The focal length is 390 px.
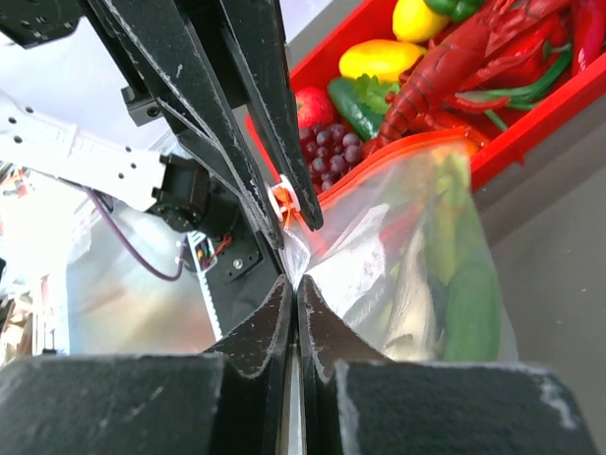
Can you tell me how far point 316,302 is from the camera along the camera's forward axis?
0.112 metres

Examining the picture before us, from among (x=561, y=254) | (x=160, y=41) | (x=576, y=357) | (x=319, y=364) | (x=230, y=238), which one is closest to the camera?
(x=319, y=364)

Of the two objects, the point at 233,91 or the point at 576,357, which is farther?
the point at 576,357

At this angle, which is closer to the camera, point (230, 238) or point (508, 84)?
point (508, 84)

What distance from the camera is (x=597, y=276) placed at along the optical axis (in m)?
0.334

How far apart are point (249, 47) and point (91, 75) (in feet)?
2.237

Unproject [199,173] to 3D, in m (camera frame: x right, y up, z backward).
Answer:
(-0.136, 0.070, -0.507)

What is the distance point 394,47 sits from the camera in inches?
18.53

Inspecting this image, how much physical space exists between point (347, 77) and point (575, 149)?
0.275 meters

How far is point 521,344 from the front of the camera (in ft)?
1.142

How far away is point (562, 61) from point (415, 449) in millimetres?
460

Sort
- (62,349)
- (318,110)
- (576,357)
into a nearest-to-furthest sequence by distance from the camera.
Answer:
(576,357)
(318,110)
(62,349)

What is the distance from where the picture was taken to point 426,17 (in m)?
0.463

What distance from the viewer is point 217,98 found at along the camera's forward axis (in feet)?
0.411

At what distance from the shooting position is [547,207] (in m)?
0.373

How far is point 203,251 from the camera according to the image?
620mm

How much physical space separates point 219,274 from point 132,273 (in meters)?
0.231

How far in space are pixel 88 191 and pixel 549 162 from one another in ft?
1.699

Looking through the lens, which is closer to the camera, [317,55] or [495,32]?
[495,32]

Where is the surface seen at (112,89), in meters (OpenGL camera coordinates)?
(-0.347, 0.252, -0.701)

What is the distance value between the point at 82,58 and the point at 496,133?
2.139 ft

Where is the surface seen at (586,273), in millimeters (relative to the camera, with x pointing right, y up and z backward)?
(253, -41, -338)

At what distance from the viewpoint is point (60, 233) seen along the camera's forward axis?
0.833 metres
